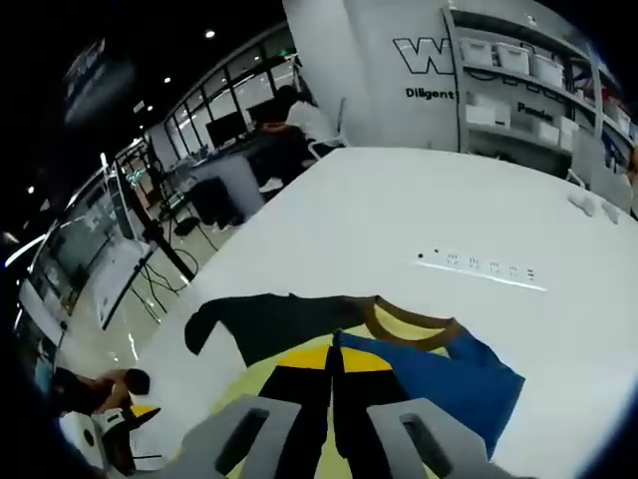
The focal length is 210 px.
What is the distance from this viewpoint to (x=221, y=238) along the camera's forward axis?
2.048 metres

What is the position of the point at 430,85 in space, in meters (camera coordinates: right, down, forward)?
(1.043, -1.738, 1.518)

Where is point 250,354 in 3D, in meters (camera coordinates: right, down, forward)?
(-0.125, 0.162, 0.283)

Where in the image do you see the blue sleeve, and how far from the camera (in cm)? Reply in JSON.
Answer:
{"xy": [448, 379], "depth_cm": 18.9}

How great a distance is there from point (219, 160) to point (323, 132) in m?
1.103

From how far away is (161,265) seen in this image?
2.083 m

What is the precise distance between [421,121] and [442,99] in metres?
0.379

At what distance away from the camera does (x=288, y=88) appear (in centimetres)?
153.0

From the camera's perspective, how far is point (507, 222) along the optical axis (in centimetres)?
35.3

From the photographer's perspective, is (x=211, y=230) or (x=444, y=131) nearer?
(x=444, y=131)

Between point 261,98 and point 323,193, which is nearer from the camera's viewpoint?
point 323,193

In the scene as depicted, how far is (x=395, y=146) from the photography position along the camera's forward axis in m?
2.182

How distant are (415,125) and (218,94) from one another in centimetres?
386.5

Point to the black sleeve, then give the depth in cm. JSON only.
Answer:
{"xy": [268, 319], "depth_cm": 31.9}

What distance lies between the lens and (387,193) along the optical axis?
529mm

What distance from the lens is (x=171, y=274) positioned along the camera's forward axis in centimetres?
187.6

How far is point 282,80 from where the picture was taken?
247.8 centimetres

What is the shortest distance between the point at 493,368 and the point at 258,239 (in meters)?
0.540

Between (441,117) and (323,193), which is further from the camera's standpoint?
(441,117)
